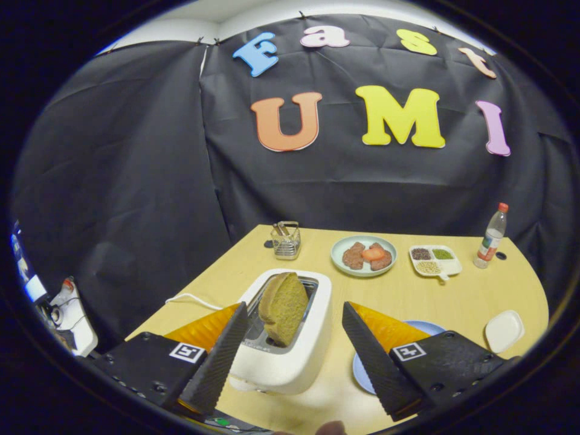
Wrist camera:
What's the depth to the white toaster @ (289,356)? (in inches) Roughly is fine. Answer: Roughly 6 inches from the viewpoint.
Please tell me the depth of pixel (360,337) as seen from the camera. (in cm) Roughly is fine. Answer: Around 9 centimetres.
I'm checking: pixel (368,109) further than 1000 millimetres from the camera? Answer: no
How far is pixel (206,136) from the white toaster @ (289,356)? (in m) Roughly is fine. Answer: They're about 1.01 metres apart.
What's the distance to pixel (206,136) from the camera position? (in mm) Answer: The camera is 825 millimetres from pixel (206,136).
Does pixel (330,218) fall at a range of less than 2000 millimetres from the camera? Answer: yes
